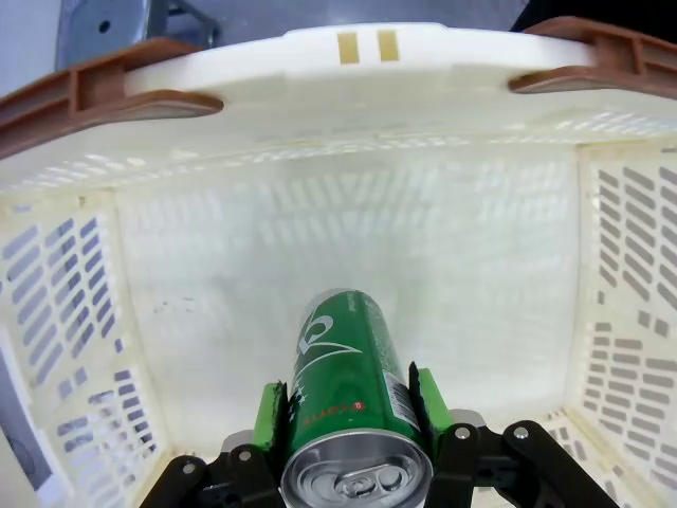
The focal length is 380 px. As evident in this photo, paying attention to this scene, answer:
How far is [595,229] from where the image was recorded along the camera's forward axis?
24.8 cm

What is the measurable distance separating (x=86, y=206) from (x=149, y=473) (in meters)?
0.21

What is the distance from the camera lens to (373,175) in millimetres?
253

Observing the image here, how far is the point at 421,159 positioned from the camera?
251 millimetres

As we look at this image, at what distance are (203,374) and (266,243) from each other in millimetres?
114

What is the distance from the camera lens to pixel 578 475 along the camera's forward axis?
0.07m

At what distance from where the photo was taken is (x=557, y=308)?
0.27m

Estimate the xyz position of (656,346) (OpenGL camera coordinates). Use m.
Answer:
(0.212, -0.055, -0.181)

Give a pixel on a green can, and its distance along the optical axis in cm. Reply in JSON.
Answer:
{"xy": [349, 359], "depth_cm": 13.7}

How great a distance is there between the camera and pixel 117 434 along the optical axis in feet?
0.75

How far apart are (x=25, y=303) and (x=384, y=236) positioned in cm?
23.2

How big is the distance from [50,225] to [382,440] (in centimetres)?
21.8

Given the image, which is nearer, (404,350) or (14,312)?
(14,312)

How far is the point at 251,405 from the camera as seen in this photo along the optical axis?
28.3cm

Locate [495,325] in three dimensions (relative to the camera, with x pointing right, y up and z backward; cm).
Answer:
(12.8, -4.9, -27.6)

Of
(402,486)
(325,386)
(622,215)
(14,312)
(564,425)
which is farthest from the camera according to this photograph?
(564,425)

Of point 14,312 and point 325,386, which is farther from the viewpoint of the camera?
point 14,312

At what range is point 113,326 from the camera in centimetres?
24.7
